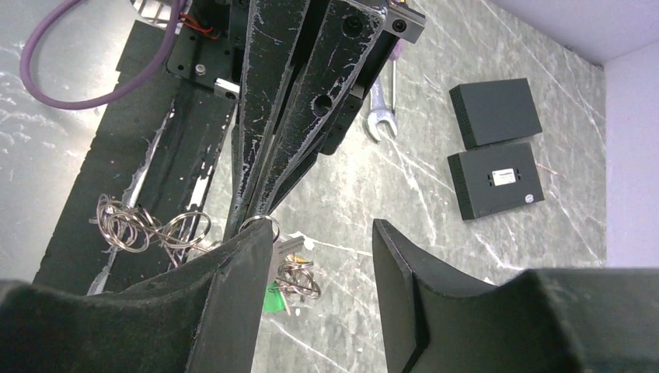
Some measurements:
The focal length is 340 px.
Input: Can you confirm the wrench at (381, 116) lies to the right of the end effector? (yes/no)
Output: Yes
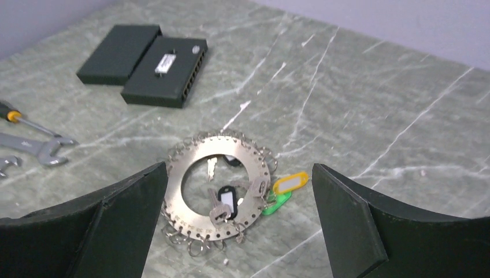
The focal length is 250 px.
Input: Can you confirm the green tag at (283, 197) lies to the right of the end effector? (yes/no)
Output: Yes
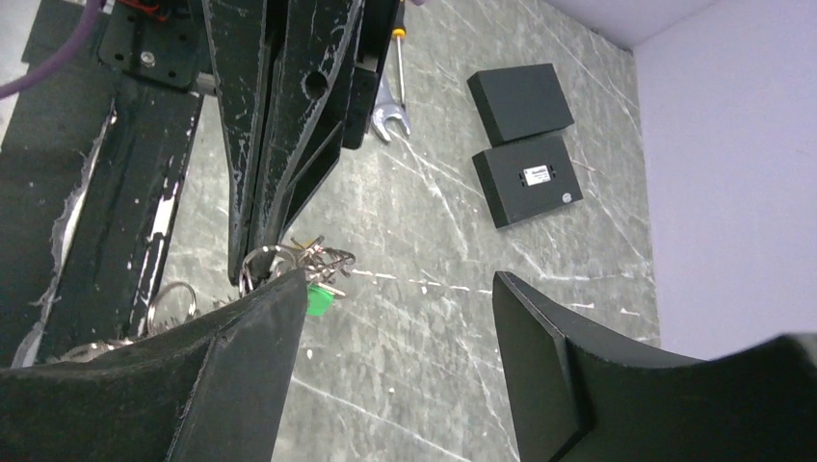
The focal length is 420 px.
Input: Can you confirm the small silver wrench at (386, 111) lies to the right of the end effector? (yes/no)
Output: No
